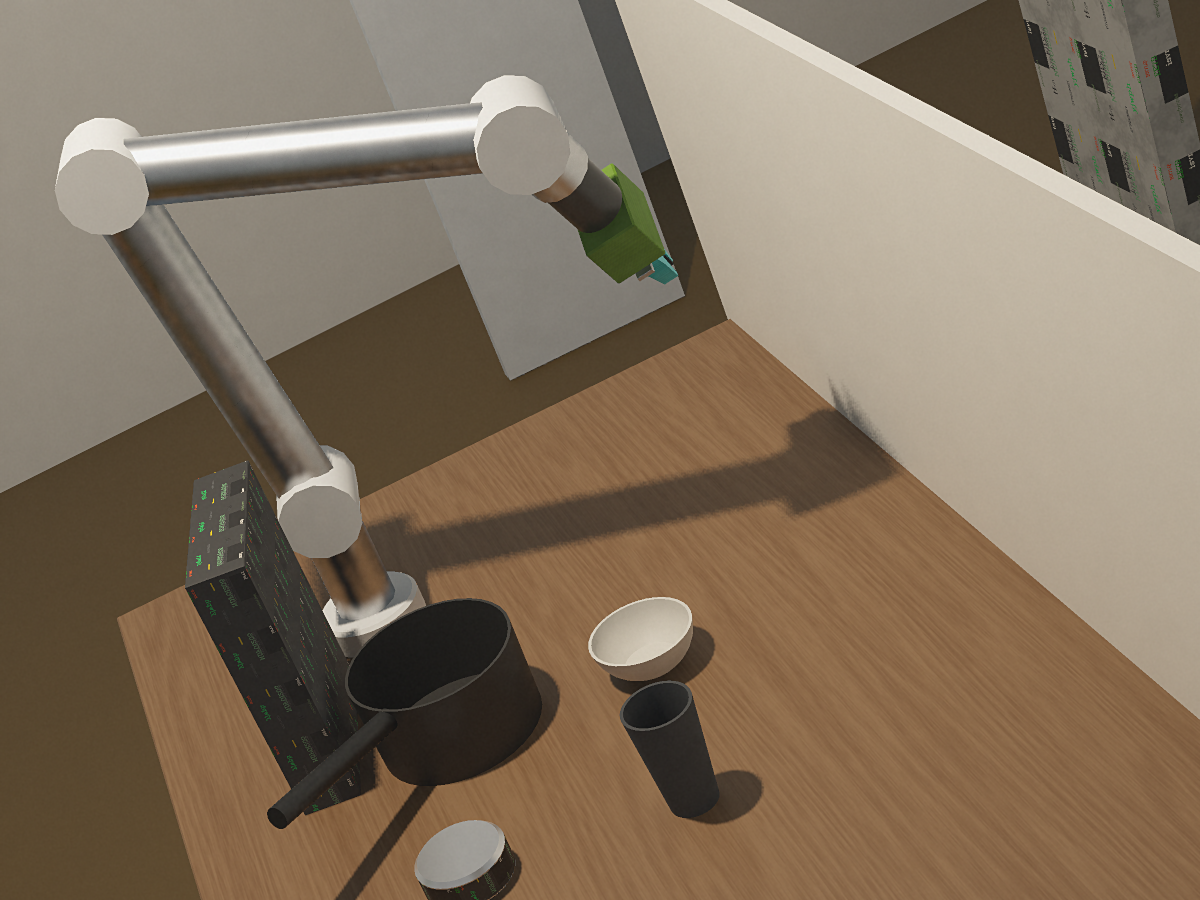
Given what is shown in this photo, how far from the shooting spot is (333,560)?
2266mm

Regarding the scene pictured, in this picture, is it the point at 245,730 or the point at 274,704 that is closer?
the point at 274,704

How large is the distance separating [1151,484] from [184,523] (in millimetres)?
2779

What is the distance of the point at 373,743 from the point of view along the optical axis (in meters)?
2.003

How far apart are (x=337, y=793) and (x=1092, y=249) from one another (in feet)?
3.067

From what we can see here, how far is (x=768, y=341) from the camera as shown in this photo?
255.4 cm

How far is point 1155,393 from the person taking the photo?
5.144 ft

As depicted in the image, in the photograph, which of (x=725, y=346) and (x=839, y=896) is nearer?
(x=839, y=896)

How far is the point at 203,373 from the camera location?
2.156 meters

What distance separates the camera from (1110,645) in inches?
75.15

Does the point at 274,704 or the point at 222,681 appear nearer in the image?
the point at 274,704

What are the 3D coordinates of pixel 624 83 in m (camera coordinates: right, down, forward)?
(0.053, -0.799, 4.760)

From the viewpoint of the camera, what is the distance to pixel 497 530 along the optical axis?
243.6 cm

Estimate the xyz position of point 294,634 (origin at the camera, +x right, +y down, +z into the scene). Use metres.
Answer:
(-0.289, 0.174, 2.065)

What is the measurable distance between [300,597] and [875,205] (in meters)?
0.681

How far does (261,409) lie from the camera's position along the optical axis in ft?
7.145

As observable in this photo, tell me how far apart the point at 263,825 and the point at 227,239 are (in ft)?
8.553
